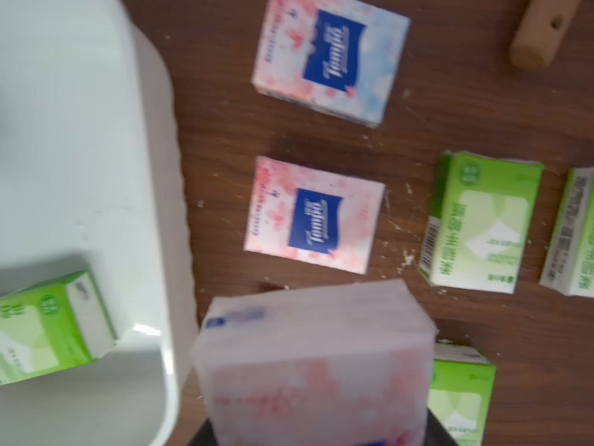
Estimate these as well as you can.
distance camera to the point at (587, 360) = 223 mm
distance from camera to the point at (233, 423) = 68 mm
distance camera to the point at (47, 187) = 211 mm
camera depth of the point at (283, 265) = 219 mm
the point at (497, 15) depth estimate = 200 mm
straight-line distance the point at (410, 107) to the point at (422, 1) = 58 mm
